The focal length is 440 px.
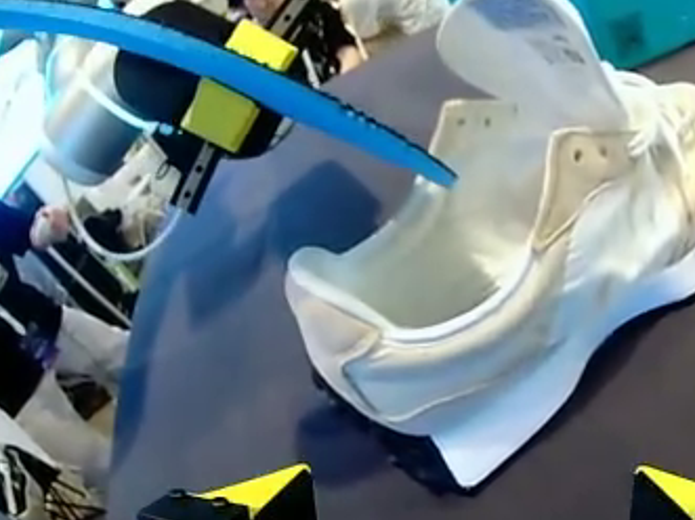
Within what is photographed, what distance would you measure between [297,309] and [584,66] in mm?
134

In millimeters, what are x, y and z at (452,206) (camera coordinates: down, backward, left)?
(-25, -201, -48)

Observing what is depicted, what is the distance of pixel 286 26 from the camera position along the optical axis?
0.692 ft

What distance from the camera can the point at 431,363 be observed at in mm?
146

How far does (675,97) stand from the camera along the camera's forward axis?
188 millimetres

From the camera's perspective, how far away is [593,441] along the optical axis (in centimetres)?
16.2

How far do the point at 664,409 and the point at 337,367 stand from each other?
0.477ft

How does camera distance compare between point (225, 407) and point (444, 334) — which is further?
point (225, 407)

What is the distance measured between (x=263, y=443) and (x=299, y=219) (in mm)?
254

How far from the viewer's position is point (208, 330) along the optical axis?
16.94 inches

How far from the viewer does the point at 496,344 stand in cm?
14.6

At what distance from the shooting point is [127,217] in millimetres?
3879

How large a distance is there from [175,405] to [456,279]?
0.312m

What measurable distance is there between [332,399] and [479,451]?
118mm

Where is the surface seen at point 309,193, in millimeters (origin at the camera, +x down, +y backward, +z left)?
(-76, -506, 45)

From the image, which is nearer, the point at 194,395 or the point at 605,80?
the point at 605,80

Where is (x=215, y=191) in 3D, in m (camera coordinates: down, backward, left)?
(-0.121, -0.749, 0.236)

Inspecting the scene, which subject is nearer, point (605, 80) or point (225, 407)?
point (605, 80)

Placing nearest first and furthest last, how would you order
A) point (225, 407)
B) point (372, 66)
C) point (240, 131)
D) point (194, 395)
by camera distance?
point (240, 131) < point (225, 407) < point (194, 395) < point (372, 66)

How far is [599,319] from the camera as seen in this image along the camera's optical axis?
17.2cm

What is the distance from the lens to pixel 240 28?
0.508ft

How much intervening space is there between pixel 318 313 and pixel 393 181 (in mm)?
290

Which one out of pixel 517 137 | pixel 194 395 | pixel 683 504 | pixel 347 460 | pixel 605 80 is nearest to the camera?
pixel 683 504
